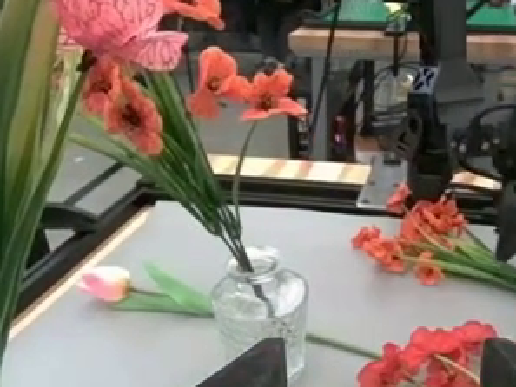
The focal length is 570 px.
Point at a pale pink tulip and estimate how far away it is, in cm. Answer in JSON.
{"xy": [105, 282], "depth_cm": 53.0}
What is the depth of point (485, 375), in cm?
10.2
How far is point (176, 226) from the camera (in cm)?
67.8
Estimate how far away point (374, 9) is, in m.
2.097
